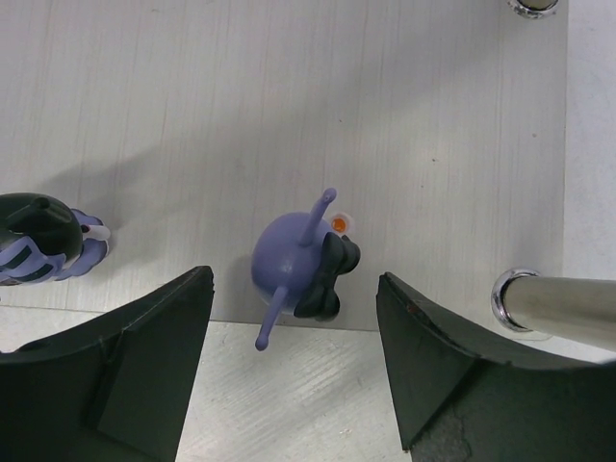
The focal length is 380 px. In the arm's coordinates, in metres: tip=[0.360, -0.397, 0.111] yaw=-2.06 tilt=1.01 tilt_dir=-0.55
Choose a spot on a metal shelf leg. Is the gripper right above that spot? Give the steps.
Metal shelf leg: pixel (558, 302)
Going straight down, the gripper lands at: (293, 278)
Gap right in the image ≈ 0.102 m
Gap up in the image ≈ -0.009 m
Image right, in the arm's axes = (cos(yaw), sin(yaw)) = (cos(-2.06), sin(-2.06)) = (-0.470, -0.883)
Image up, in the arm's axes = (-sin(yaw), cos(yaw)) = (0.883, -0.470)
Move = gap right × image right + gap up × image up = 0.102 × (-0.470, -0.883) + (-0.009) × (0.883, -0.470) = (-0.056, -0.086) m
Goal = tip + move = (0.360, -0.397) + (-0.056, -0.086) = (0.304, -0.483) m
Distance to move = √((-0.056)² + (-0.086)²) = 0.103 m
Lined up (within 0.02 m)? 0.103 ≥ 0.02, so no
